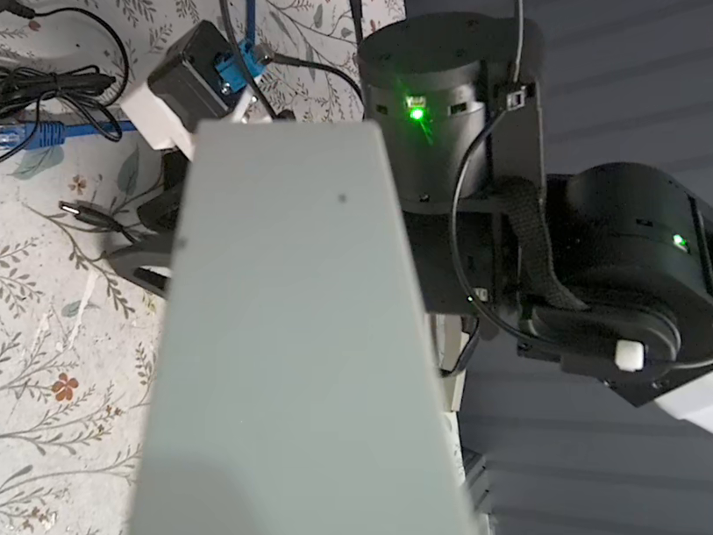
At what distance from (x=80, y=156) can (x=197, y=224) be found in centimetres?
28.9

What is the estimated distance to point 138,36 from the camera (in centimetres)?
35.7

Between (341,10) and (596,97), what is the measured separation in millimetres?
347

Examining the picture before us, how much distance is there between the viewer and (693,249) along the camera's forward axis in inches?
9.75

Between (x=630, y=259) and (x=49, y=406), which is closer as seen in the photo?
(x=630, y=259)

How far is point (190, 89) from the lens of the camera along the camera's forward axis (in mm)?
232

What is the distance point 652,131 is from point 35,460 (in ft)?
2.359

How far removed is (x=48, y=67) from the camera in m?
0.298

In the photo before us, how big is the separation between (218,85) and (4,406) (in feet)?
0.574

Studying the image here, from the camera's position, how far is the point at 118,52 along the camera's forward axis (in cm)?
34.2

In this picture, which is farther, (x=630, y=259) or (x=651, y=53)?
(x=651, y=53)

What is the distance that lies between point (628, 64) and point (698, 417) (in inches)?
22.85

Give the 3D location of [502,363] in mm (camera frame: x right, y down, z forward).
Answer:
(190, 116, 845)

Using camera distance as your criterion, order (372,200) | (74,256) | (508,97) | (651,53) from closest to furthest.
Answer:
(372,200), (508,97), (74,256), (651,53)

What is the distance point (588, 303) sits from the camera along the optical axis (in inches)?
9.31

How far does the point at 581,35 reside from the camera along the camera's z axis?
76.0 centimetres

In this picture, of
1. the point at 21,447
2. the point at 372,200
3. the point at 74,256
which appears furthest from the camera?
the point at 74,256

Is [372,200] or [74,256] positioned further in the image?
[74,256]

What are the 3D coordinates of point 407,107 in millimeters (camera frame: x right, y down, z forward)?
(17, -55, 216)

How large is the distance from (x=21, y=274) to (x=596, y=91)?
2.287 feet

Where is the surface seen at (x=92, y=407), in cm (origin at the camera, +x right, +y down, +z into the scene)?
(-14.4, 7.0, 31.3)

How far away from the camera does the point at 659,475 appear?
772 mm

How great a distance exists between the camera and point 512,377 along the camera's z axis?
2.758 ft
